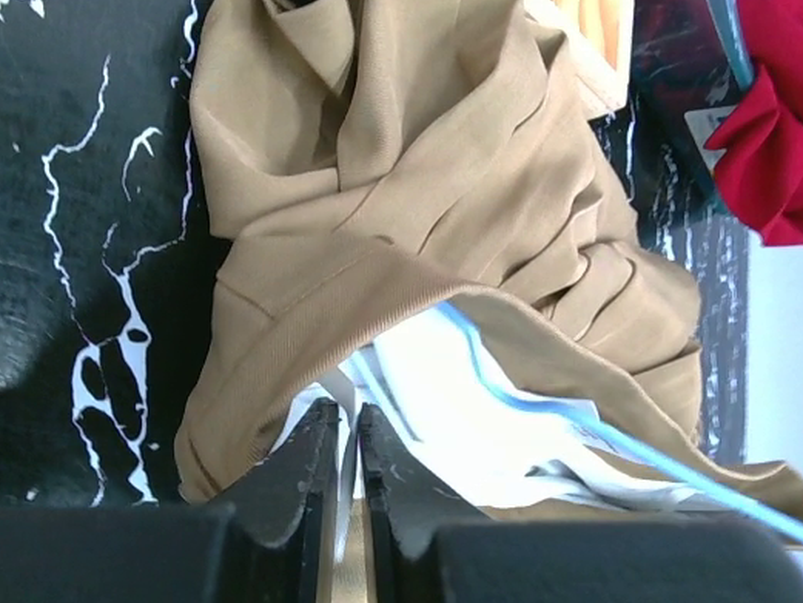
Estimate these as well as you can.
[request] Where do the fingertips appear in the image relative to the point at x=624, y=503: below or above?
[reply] above
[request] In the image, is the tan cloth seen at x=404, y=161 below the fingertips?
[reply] no
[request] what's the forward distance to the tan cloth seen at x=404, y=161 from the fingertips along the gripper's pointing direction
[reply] 4.3 inches
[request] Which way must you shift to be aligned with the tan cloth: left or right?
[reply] right
